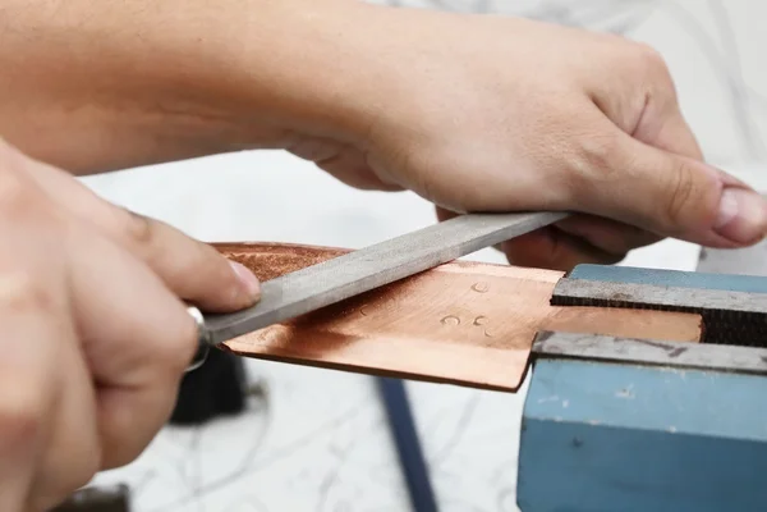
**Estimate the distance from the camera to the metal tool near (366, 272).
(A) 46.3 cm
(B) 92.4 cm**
A

